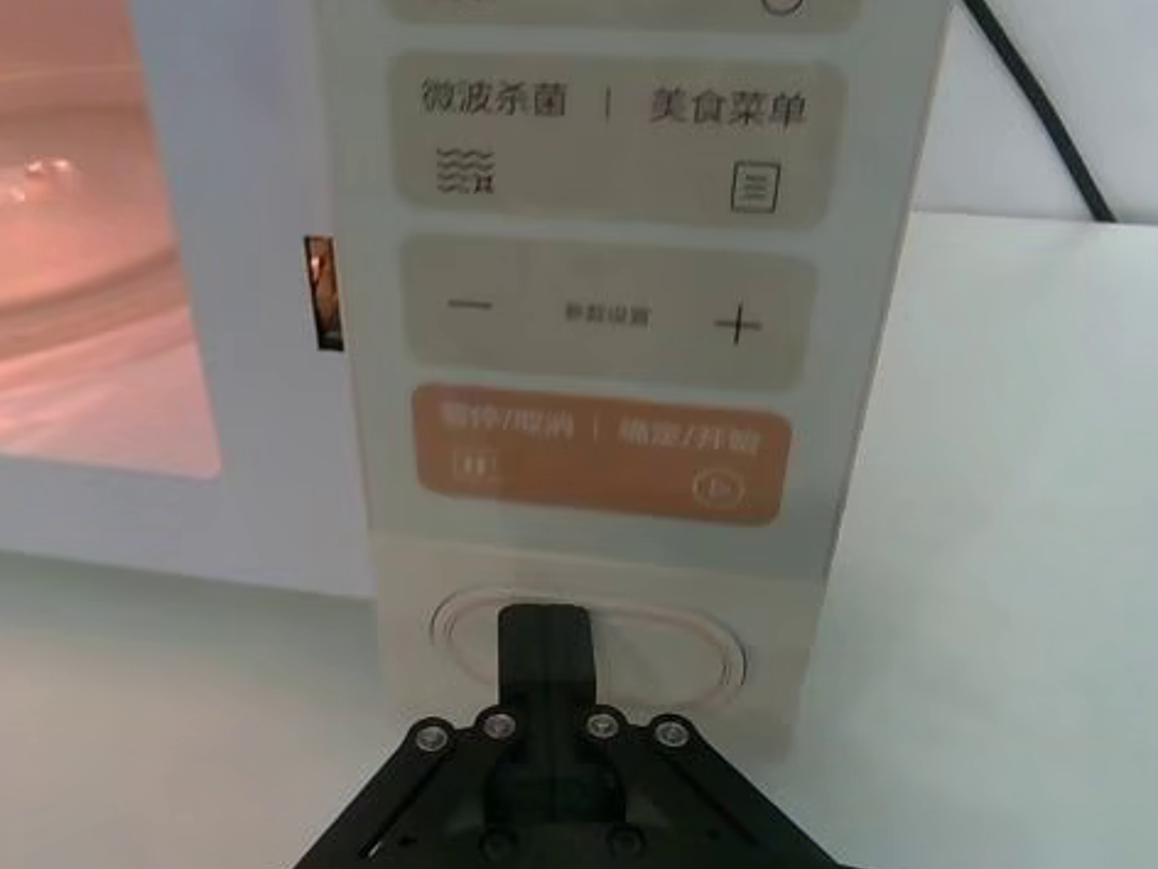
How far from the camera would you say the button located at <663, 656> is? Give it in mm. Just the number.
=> 179
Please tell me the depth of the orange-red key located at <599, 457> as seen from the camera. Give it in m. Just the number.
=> 0.157
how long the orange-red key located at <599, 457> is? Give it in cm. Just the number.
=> 6.0
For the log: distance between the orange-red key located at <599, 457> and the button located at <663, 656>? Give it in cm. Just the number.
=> 4.8
